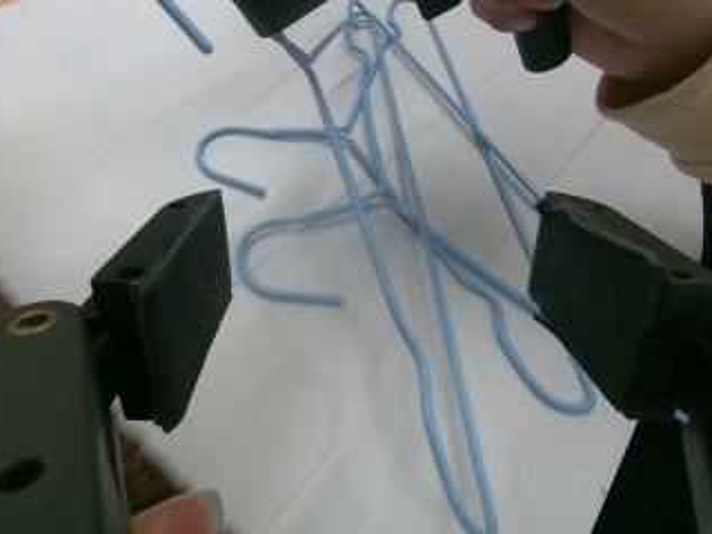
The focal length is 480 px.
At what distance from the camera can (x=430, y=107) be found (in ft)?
1.20

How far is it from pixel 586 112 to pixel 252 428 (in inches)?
13.97

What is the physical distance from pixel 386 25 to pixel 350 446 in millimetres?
357

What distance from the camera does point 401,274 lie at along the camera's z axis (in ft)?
0.90

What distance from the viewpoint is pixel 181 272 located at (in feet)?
0.28

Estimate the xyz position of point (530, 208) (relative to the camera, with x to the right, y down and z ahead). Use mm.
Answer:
(115, -39, 321)

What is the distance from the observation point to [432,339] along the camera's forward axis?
0.25 metres

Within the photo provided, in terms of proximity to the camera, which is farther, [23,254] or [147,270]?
[23,254]

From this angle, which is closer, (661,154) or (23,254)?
(23,254)

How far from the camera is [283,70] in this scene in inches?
14.25

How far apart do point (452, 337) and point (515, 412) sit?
0.05 meters

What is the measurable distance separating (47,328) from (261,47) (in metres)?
0.35

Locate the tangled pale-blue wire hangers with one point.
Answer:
(401, 234)

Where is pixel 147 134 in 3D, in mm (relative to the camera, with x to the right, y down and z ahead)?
(-131, -83, 302)

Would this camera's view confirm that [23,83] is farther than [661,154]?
No

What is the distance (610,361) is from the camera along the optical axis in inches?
3.48

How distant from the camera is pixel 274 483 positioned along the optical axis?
20.0cm

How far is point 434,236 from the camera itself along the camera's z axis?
0.941ft
